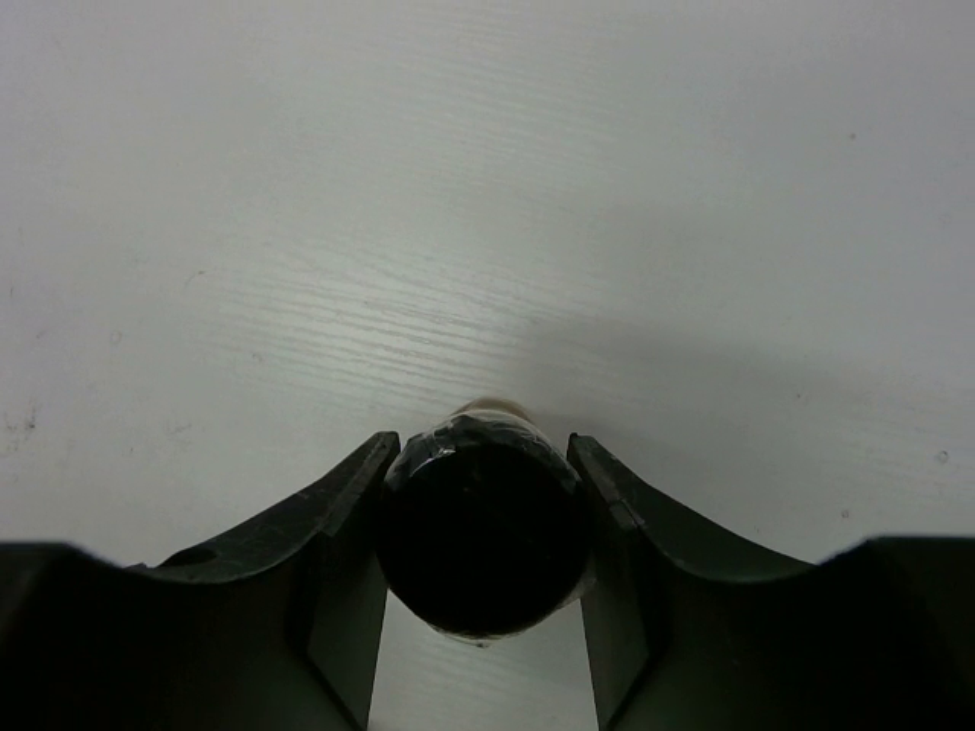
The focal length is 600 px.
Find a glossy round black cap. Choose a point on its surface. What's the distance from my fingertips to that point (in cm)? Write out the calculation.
Where the fingertips would meet: pixel (482, 447), depth ≈ 14.9 cm
Glossy round black cap: pixel (483, 536), depth ≈ 11.0 cm
Ahead = object depth - fingertip depth = 11.0 - 14.9 = -3.9 cm
Right of the fingertips ≈ 0.0 cm
Down from the fingertips ≈ 1.1 cm
Straight-line distance = sqrt(ahead^2 + right^2 + down^2) = sqrt((-3.9)^2 + 0.0^2 + 1.1^2) = 4.1 cm
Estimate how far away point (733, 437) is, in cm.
20.9
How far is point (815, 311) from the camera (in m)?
0.208
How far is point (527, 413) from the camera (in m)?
0.213
